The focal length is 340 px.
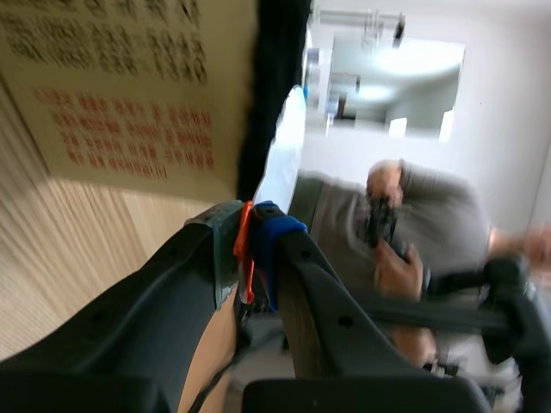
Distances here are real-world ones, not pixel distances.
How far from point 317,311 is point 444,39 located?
258.4 centimetres

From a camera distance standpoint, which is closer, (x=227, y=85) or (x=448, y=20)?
(x=227, y=85)

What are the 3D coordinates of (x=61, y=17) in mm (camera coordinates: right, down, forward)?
(-71, -60, 107)

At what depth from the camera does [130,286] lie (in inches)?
2.68

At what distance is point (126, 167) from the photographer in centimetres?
14.5

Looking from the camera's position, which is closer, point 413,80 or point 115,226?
point 115,226

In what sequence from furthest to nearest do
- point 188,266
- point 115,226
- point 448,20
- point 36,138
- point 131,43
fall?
point 448,20, point 115,226, point 36,138, point 131,43, point 188,266

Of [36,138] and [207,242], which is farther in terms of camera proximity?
[36,138]

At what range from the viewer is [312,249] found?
0.083 meters

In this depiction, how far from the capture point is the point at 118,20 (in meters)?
0.104

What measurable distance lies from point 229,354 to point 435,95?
2266mm

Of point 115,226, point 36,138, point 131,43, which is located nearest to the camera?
point 131,43

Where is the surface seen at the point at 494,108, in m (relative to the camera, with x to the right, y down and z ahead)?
(1.406, -0.628, 2.185)

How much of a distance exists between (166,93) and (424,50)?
2504 mm

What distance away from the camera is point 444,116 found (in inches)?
90.29

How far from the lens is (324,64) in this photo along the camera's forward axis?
2.282 metres

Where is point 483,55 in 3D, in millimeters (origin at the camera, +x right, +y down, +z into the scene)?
(1304, -959, 2136)

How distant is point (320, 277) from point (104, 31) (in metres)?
0.103

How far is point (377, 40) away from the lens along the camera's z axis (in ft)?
7.524

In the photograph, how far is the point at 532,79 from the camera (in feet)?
6.946

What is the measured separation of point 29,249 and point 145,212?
0.112 metres

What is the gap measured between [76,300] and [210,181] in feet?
0.412

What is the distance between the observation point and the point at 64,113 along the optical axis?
133mm
